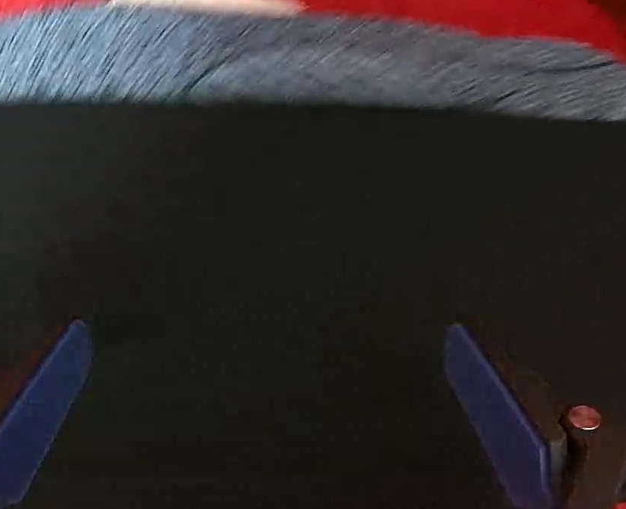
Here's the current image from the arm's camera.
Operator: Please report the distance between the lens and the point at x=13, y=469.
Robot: Around 2.6 inches.
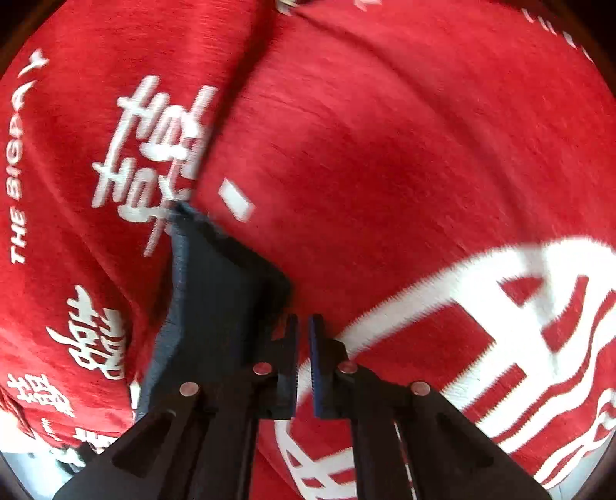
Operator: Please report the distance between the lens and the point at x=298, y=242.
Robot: Around 5.6 inches.
